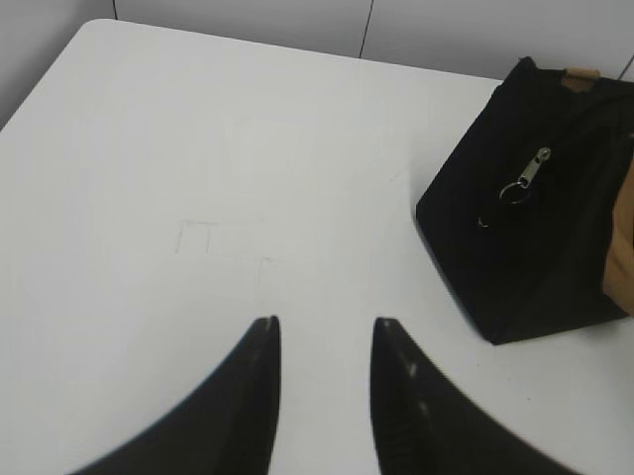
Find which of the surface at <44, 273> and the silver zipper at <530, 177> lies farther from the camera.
The surface at <44, 273> is the more distant one.
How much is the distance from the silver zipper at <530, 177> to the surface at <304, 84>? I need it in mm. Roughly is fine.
Straight line: 388 millimeters.
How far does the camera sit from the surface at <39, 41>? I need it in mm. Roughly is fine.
That's 629 millimeters.
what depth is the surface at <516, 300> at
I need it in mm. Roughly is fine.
Depth: 391 millimeters.
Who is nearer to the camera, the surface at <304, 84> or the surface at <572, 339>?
Going with the surface at <572, 339>.
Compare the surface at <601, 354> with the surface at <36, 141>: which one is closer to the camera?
The nearer one is the surface at <601, 354>.
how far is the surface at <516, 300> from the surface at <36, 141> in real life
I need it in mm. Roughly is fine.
Around 511 millimeters.
